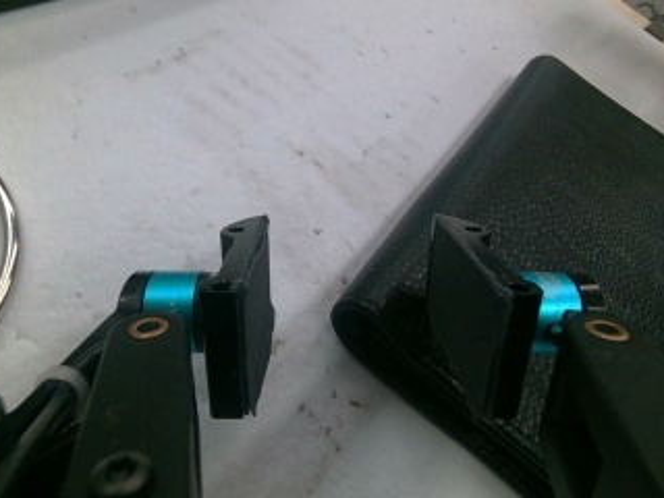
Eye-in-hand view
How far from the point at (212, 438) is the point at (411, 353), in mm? 47 mm
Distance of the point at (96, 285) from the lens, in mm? 104 mm
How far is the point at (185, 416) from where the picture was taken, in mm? 51 mm
